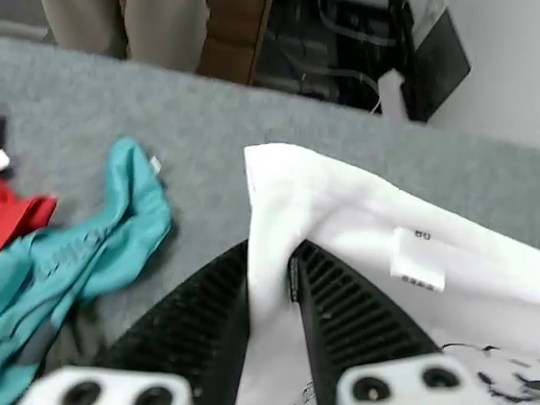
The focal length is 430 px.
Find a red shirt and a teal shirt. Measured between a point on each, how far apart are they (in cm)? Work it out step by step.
Red shirt: pixel (25, 213), depth ≈ 38.9 cm
Teal shirt: pixel (85, 241), depth ≈ 37.8 cm
Difference in the image plane ≈ 6.3 cm
Depth difference = 38.9 − 37.8 = 1.1 cm
Straight-line distance = √(difference in the image plane² + depth difference²) = √(6.3² + 1.1²) = 6.4 cm
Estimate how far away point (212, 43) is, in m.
1.044
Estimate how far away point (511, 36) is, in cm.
91.1
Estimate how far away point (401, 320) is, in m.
0.093
